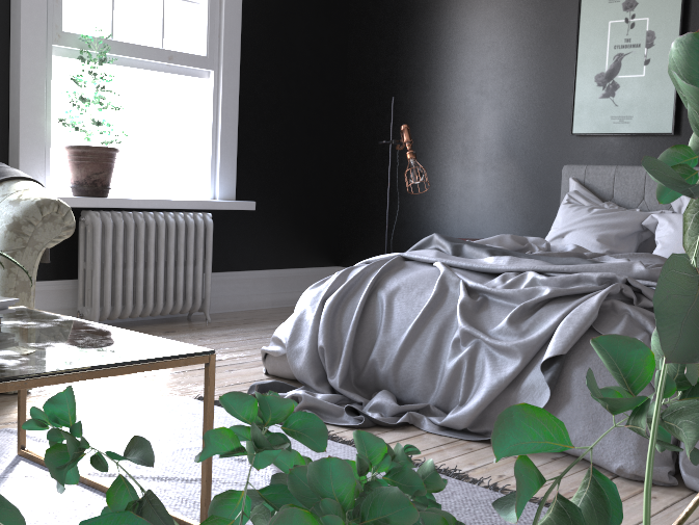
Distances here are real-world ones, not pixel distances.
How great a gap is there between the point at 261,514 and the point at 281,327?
4.48m

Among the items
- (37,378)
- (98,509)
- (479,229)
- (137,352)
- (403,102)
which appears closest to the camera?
(37,378)

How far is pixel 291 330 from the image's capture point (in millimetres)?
4748

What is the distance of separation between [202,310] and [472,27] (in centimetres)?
313

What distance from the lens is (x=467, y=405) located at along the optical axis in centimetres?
398

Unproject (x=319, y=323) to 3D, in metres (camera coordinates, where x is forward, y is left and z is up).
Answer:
(4.63, 0.15, -0.31)

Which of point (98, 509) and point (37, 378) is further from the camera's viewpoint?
point (98, 509)

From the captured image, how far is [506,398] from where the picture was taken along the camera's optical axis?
3.95m

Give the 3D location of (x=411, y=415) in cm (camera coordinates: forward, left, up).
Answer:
(413, -28, -69)

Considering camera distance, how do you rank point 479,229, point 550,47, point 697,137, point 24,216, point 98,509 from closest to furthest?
point 697,137, point 98,509, point 24,216, point 550,47, point 479,229

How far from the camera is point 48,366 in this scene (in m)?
2.36

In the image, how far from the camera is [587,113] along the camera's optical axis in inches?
266

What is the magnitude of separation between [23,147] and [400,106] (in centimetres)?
330

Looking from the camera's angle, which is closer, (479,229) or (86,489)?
(86,489)

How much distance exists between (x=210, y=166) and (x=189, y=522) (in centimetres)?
468

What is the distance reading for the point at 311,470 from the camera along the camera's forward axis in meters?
0.46

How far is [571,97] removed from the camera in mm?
6880

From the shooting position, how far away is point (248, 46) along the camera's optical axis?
24.5 ft

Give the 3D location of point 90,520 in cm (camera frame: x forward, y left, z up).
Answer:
(29, 8, -8)

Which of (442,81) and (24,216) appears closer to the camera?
(24,216)

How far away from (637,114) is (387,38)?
246 cm

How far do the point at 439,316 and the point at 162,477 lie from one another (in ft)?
5.34

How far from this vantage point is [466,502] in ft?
10.3
